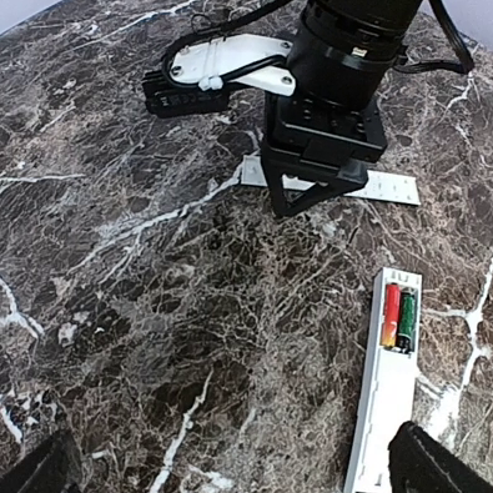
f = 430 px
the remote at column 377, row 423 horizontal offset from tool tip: 8.4 cm right
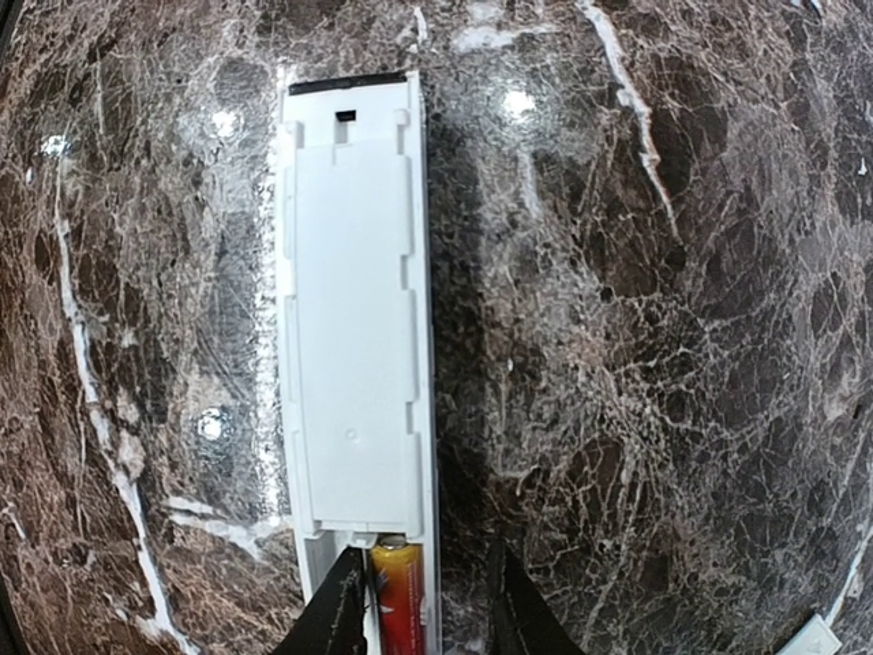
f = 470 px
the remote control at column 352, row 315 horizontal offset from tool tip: 1.3 cm left
